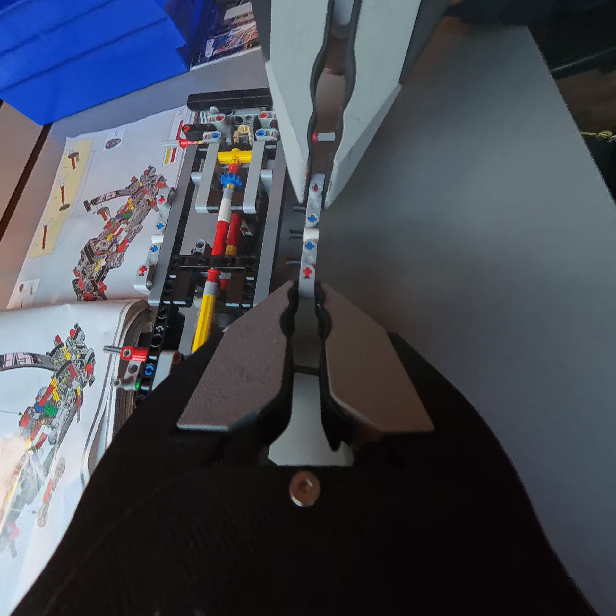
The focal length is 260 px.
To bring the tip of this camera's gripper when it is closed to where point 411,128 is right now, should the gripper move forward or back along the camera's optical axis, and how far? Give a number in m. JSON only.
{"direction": "forward", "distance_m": 0.054}

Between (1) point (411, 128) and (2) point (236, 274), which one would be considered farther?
(1) point (411, 128)

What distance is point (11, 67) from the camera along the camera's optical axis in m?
0.32

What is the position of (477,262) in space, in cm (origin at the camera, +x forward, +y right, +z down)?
(16.1, 10.6, -2.8)

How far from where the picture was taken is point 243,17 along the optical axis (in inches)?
13.15

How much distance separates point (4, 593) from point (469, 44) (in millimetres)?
526

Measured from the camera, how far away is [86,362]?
19.0cm

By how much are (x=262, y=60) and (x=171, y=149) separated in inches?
5.73

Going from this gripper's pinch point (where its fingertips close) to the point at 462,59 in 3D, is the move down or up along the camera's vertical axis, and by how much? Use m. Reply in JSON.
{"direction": "up", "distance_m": 0.192}

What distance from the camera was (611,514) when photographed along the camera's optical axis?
0.369ft

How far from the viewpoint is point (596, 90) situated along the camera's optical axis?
871 mm

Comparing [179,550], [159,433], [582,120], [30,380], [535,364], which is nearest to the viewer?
[179,550]

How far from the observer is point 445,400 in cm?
7.1

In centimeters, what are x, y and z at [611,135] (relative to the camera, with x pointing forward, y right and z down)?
(25.7, 30.2, -17.1)

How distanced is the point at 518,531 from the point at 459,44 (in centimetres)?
33.0

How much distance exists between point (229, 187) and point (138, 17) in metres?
0.29

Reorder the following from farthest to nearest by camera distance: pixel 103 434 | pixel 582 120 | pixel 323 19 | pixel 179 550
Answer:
pixel 582 120 > pixel 103 434 > pixel 323 19 > pixel 179 550

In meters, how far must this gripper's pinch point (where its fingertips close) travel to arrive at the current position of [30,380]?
0.23

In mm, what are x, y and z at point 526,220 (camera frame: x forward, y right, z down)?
(161, 136, -54)

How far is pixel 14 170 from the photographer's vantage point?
37.1cm

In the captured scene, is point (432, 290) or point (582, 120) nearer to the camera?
point (432, 290)

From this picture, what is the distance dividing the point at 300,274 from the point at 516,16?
281 millimetres

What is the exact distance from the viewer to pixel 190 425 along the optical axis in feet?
0.21

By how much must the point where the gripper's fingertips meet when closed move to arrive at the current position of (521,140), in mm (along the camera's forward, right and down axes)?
(26, 148, -101)

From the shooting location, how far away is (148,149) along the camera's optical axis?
0.29m

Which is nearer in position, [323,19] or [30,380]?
[323,19]

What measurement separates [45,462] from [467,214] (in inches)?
13.25
